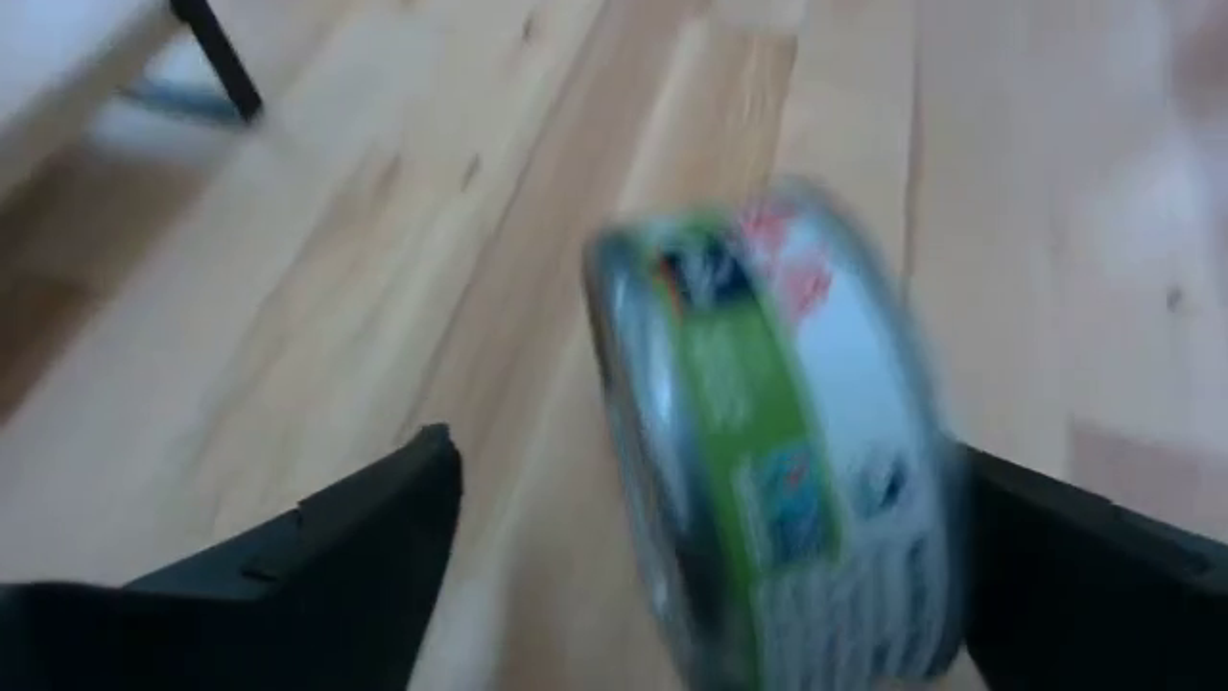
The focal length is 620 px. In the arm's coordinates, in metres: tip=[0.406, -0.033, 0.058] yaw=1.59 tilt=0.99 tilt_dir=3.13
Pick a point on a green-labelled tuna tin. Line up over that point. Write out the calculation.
Green-labelled tuna tin: pixel (795, 488)
Spot straight below the gripper: (677, 460)
Offset right in the image ≈ 0.009 m
Offset up in the image ≈ -0.021 m
Image right, in the arm's axes = (cos(yaw), sin(yaw)) = (cos(1.59), sin(1.59)) = (-0.019, 1.000)
Image up, in the arm's axes = (-sin(yaw), cos(yaw)) = (-1.000, -0.019)
Move = offset right × image right + offset up × image up = 0.009 × (-0.019, 1.000) + (-0.021) × (-1.000, -0.019) = (0.021, 0.009) m
Goal = tip + move = (0.406, -0.033) + (0.021, 0.009) = (0.427, -0.024) m
Length of the move = √(0.021² + 0.009²) = 0.023 m
Lined up before moving (within 0.02 m)? 0.023 ≥ 0.02, so no
